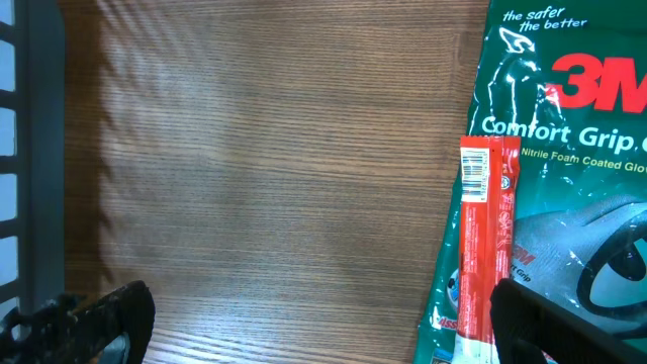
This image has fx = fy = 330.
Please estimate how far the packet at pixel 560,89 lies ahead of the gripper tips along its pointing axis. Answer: 11.5 cm.
